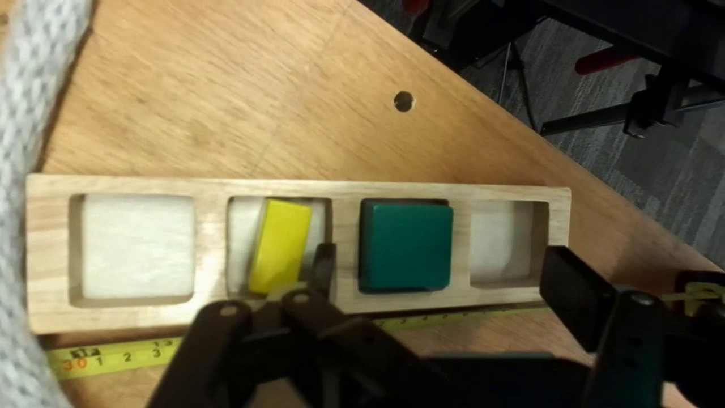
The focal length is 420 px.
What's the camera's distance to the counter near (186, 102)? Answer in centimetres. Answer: 16
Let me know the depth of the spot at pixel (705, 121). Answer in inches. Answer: 56
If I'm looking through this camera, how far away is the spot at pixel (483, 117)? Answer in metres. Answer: 0.19
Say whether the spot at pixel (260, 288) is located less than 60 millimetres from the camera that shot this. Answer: no
